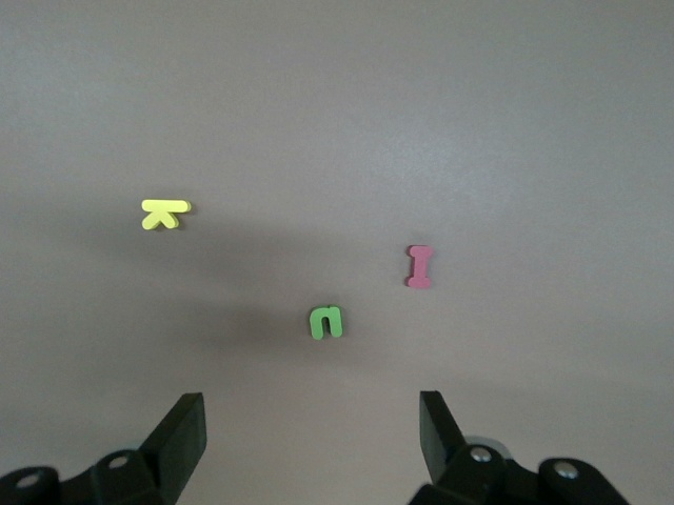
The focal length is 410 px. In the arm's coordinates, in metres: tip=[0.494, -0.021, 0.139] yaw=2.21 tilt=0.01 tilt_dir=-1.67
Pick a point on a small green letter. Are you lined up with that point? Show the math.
Small green letter: pixel (331, 312)
Where the gripper would land: (323, 313)
Error right in the picture ≈ 0.006 m
Error up in the picture ≈ 0.001 m
Picture right, in the arm's axes = (cos(yaw), sin(yaw)) = (cos(2.21), sin(2.21)) = (-0.597, 0.803)
Picture up, in the arm's axes = (-sin(yaw), cos(yaw)) = (-0.803, -0.597)
Move = error right × picture right + error up × picture up = 0.006 × (-0.597, 0.803) + 0.001 × (-0.803, -0.597) = (-0.004, 0.004) m
Target = tip + move = (0.494, -0.021) + (-0.004, 0.004) = (0.490, -0.017) m
Length of the move = √((-0.004)² + 0.004²) = 0.006 m
Lined up (within 0.02 m)? 0.006 < 0.02, so yes
